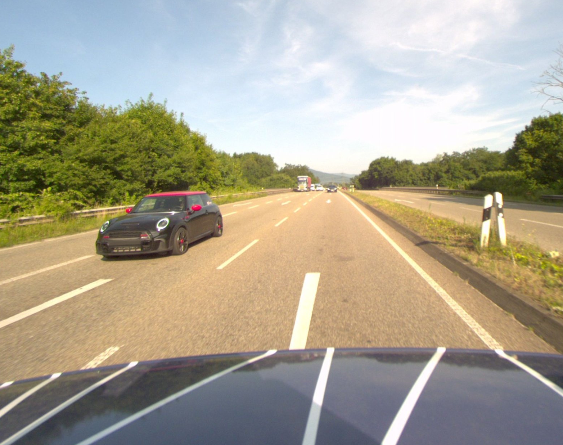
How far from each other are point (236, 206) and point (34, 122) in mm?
13512

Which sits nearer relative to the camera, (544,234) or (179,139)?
(544,234)

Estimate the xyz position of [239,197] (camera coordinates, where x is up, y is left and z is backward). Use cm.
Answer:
(276, 403, -3540)

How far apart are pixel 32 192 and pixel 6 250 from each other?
745cm

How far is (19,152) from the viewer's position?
16.2 m

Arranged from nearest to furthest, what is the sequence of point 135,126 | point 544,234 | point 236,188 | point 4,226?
point 544,234, point 4,226, point 135,126, point 236,188

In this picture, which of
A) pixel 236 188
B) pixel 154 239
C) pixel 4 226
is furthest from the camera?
pixel 236 188

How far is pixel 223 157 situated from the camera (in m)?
41.4

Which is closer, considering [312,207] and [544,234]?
[544,234]

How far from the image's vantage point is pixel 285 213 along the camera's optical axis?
1861 centimetres

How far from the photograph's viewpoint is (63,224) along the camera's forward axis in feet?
45.4

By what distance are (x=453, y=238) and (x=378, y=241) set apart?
6.66ft

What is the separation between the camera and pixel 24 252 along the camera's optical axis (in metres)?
10.8

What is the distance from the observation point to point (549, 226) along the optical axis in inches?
405

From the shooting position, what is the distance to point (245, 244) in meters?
9.68

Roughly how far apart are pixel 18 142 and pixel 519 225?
20.6m

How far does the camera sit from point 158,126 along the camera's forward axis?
25810 mm

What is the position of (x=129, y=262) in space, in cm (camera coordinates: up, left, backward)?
(-86, 339, -835)

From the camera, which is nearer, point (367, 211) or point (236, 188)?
point (367, 211)

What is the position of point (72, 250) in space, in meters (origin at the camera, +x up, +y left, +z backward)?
(-0.71, 5.82, -10.57)

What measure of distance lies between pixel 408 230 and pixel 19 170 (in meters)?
16.5

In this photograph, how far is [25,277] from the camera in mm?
7676

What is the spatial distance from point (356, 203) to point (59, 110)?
709 inches
